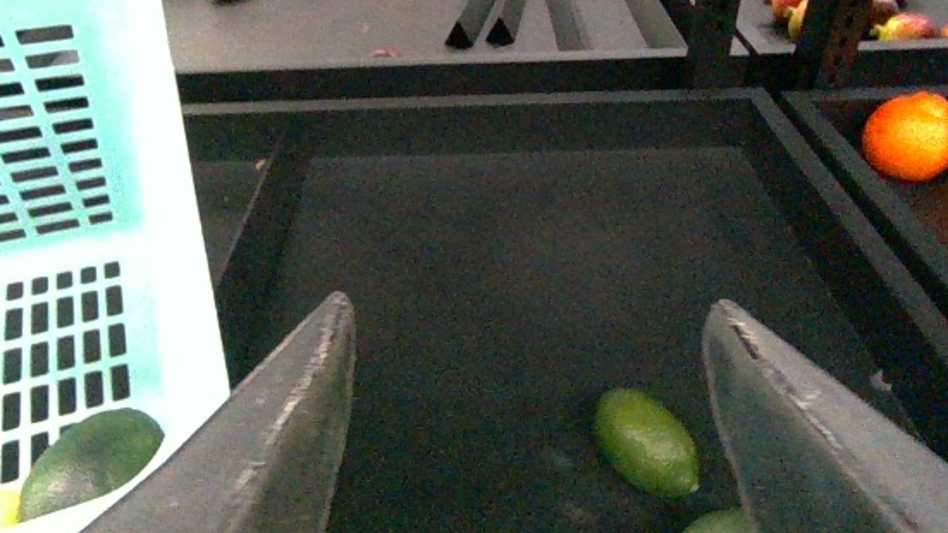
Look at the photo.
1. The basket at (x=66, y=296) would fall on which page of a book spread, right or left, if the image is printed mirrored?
Right
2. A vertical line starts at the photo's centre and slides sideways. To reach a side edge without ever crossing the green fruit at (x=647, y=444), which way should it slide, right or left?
Left
